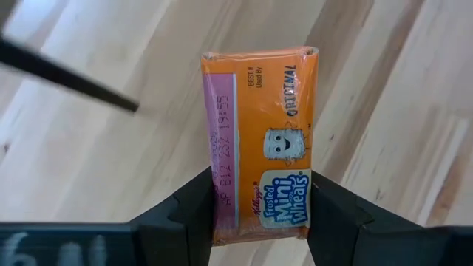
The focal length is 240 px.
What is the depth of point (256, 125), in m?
0.080
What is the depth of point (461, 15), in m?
0.235
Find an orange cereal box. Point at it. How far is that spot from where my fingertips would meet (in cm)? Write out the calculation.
Where the fingertips would meet: at (260, 176), depth ≈ 11.0 cm
Orange cereal box: at (260, 83), depth ≈ 7.9 cm
Ahead = object depth - fingertip depth = 7.9 - 11.0 = -3.1 cm
Right of the fingertips ≈ -0.3 cm
Down from the fingertips ≈ -3.6 cm
Total distance = sqrt(ahead^2 + right^2 + down^2) = sqrt((-3.1)^2 + (-0.3)^2 + (-3.6)^2) = 4.8 cm
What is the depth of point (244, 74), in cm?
7.9
